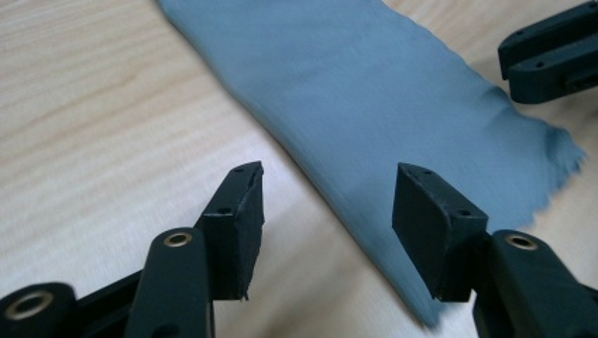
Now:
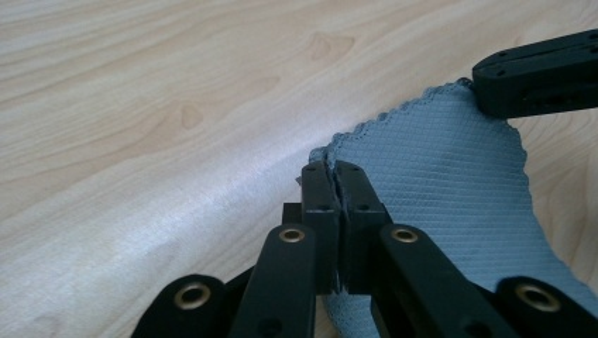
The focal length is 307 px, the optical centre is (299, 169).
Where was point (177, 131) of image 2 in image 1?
out of view
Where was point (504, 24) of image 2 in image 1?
out of view
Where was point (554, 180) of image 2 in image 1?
out of view
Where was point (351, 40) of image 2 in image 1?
out of view
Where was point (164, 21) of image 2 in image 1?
out of view
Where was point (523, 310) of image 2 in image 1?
on the gripper
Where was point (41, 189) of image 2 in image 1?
out of view
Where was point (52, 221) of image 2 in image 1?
out of view
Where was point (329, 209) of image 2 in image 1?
on the gripper
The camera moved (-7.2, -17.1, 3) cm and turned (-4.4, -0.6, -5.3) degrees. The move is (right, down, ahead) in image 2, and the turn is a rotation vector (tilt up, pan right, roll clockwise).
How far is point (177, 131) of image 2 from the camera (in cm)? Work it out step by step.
In image 1: out of view, so can't triangulate
Estimated depth ≈ 16.3 cm
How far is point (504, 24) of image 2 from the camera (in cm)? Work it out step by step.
In image 1: out of view, so can't triangulate
Estimated depth ≈ 25.3 cm
